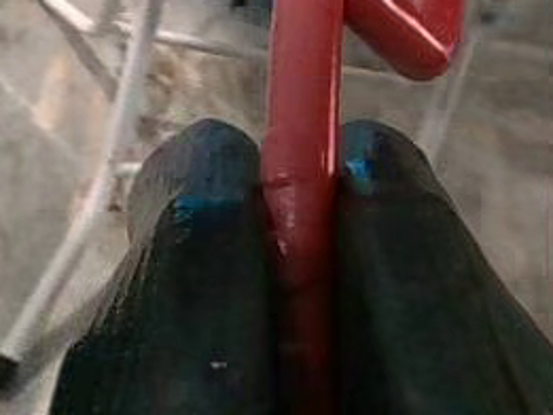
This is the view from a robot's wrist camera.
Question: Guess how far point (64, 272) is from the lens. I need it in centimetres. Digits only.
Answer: 87.3

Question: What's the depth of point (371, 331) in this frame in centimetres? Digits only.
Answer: 6.5

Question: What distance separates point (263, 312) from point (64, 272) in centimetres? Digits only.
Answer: 83.9

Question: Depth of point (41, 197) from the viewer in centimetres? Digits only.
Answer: 99.3

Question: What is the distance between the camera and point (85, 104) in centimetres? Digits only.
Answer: 109.2

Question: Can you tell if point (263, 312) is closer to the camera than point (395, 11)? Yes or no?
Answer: yes

